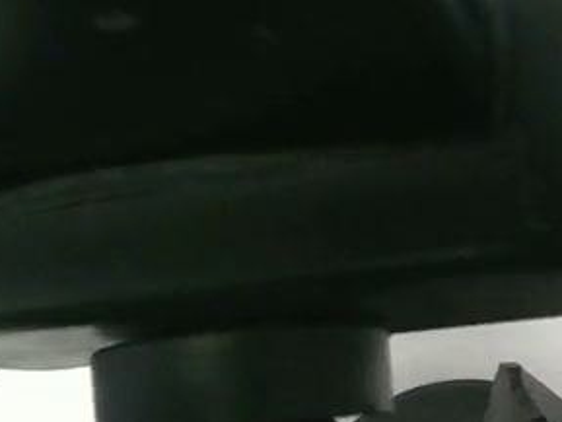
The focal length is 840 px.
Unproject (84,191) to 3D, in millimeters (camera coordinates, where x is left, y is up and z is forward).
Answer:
(17, 2, 76)

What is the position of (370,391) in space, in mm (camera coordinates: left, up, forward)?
(-9, -19, 84)

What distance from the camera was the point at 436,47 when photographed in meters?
0.060

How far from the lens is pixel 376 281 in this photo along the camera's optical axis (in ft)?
0.228

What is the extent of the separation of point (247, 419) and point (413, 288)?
0.067 feet

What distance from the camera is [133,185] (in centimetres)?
7.5

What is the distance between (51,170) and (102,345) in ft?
0.063

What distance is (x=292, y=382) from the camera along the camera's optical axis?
0.262 feet

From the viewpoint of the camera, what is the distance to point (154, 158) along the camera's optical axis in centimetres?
7.5

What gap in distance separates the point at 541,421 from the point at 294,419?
0.049 meters

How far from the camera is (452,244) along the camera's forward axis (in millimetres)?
66

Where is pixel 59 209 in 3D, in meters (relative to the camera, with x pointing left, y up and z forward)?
(0.019, 0.000, 0.076)

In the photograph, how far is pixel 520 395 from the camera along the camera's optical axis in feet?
0.409

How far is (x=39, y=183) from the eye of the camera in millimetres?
78

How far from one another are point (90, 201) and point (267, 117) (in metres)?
0.018

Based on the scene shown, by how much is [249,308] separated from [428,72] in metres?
0.026

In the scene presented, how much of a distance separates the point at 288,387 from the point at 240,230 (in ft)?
0.058

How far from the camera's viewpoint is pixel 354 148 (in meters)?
0.072
